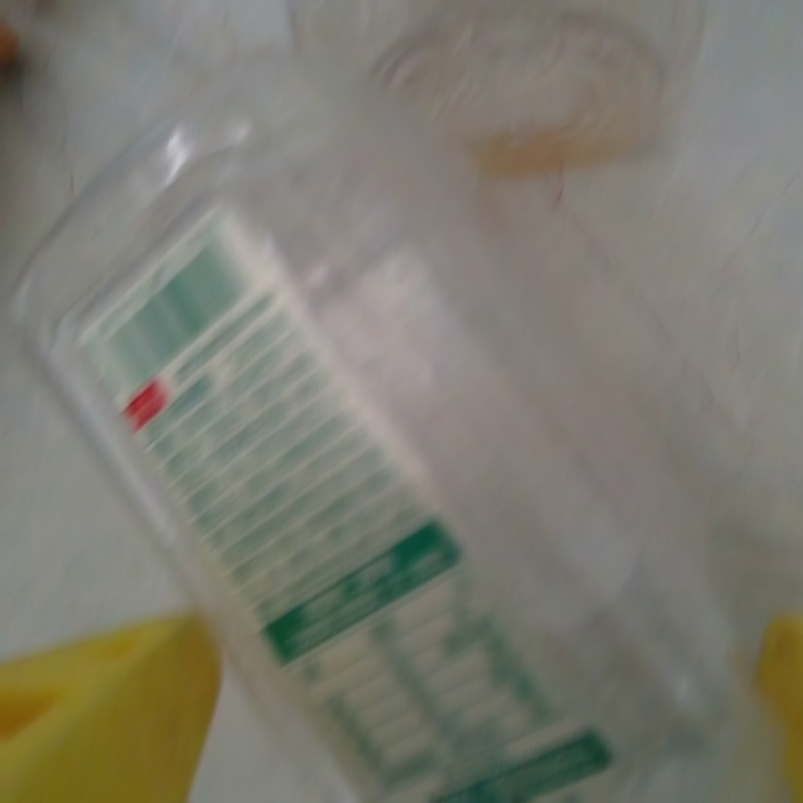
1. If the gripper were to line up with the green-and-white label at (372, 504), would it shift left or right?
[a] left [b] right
a
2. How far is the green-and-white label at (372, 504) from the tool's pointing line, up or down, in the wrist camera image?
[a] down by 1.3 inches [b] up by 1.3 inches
b
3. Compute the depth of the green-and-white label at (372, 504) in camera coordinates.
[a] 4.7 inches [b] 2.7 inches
b
